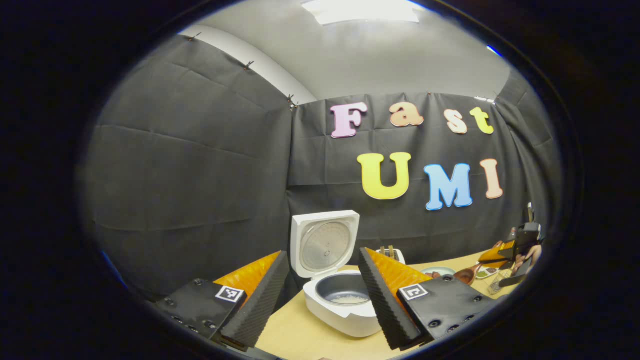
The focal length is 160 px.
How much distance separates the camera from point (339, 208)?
0.997 metres

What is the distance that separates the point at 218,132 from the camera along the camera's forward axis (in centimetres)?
66.2

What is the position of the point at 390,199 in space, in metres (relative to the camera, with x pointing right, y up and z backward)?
(0.415, -0.118, -0.889)

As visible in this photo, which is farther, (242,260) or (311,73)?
(311,73)

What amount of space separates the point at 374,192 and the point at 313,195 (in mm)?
410

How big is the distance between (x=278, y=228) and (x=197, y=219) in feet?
1.961

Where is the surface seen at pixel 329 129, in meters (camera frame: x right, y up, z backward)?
(0.059, 0.458, -1.162)

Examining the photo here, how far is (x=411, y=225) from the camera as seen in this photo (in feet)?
2.658

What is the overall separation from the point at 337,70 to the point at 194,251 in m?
3.062

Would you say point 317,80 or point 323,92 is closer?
point 317,80

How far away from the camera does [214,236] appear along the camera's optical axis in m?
0.595

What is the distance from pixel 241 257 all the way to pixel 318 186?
71.0cm

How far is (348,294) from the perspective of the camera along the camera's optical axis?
471mm

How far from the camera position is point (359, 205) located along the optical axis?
0.952m

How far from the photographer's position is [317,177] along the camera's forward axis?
3.603 feet

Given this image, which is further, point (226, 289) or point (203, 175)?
point (203, 175)

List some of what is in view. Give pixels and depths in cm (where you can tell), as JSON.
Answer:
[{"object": "grey inner pot", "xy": [345, 292], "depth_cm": 47.9}, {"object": "white rice cooker", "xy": [345, 312]}]

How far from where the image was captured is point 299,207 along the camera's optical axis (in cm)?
109.6
